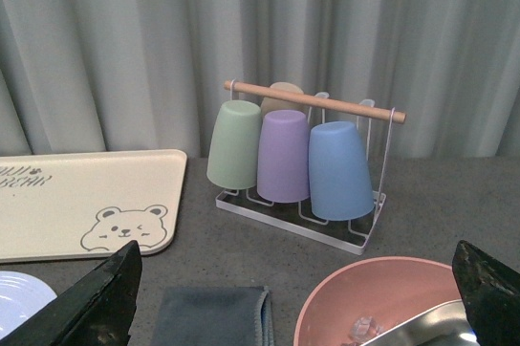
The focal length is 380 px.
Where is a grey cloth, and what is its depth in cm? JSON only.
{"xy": [212, 341], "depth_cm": 38.3}
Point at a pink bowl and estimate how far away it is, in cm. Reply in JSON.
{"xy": [393, 289], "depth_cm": 36.2}
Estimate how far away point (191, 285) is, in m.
0.461
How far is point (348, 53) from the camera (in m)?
0.663
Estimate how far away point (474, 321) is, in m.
0.091
